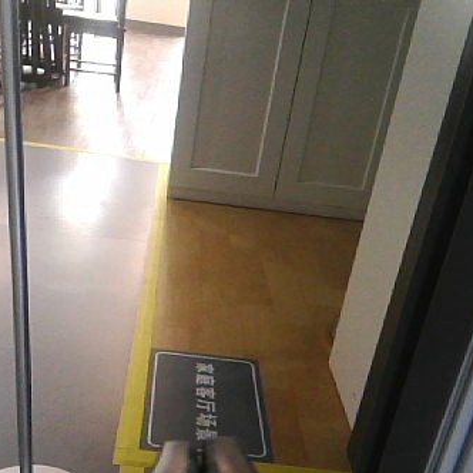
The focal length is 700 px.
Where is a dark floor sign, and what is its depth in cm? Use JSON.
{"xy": [203, 398], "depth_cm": 179.0}
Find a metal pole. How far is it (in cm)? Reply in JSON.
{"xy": [9, 24], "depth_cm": 89.0}
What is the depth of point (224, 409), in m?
1.757
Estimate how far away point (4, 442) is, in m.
1.552
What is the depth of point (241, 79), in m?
2.925
